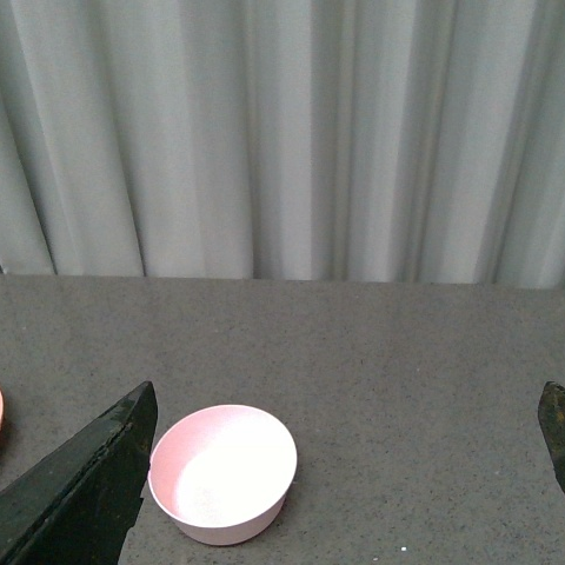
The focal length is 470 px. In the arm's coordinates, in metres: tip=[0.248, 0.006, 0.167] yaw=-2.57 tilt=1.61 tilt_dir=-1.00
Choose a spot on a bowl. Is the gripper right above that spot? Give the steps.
Bowl: at (223, 472)
Spot straight below the gripper: below the picture
Error right in the picture ≈ -0.084 m
Error up in the picture ≈ 0.224 m
Picture right, in the arm's axes = (cos(yaw), sin(yaw)) = (cos(-2.57), sin(-2.57)) = (-0.841, -0.541)
Picture up, in the arm's axes = (-sin(yaw), cos(yaw)) = (0.541, -0.841)
Move = error right × picture right + error up × picture up = -0.084 × (-0.841, -0.541) + 0.224 × (0.541, -0.841) = (0.192, -0.143) m
Goal = tip + move = (0.248, 0.006) + (0.192, -0.143) = (0.440, -0.137) m
Distance to move = √(0.192² + (-0.143)²) = 0.239 m
Lined up (within 0.02 m)? 0.239 ≥ 0.02, so no
